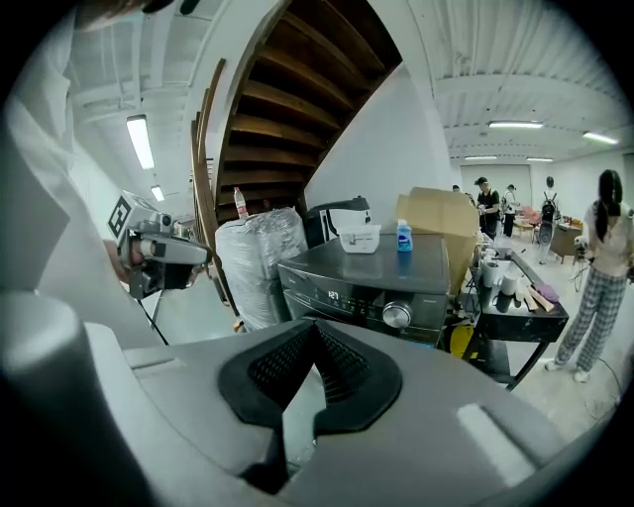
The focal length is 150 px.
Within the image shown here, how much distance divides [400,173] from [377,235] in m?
1.34

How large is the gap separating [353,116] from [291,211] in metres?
1.41

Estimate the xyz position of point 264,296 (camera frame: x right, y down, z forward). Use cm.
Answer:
(-35.8, 31.8, 93.8)

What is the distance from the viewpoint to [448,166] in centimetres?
112.9

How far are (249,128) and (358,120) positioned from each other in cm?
121.6

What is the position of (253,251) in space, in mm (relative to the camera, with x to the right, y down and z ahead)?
(-402, 13, 885)

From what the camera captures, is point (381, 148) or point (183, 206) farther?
point (183, 206)

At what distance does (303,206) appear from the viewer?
2.38 m

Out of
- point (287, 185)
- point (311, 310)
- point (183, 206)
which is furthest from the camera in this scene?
point (183, 206)

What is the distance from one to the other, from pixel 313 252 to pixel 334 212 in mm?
771

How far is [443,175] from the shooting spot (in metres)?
1.18

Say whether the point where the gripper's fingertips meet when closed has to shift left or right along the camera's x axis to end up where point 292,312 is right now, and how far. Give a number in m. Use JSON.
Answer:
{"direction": "left", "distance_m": 0.106}

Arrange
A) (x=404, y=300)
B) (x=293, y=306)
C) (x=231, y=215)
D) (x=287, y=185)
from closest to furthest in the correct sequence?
(x=404, y=300)
(x=293, y=306)
(x=231, y=215)
(x=287, y=185)

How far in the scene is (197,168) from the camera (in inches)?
45.41

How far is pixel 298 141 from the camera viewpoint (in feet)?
4.46

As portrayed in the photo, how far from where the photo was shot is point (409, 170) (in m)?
1.32

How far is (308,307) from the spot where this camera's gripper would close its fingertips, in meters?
0.45

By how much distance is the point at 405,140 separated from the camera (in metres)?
1.22

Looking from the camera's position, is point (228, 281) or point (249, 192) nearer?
point (228, 281)

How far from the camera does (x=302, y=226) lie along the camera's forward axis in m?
1.18

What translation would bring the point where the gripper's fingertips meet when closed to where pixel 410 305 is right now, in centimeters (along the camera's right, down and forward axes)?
(20.8, 7.0, 17.6)

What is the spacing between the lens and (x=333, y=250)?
0.69m

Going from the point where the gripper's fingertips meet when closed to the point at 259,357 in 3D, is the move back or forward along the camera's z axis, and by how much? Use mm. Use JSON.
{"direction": "back", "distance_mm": 54}

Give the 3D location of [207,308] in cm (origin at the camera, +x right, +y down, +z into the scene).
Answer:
(-163.4, 88.6, 183.7)

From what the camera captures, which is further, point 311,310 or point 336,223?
point 336,223

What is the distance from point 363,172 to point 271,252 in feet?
4.65

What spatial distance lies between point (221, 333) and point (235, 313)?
28.6 centimetres
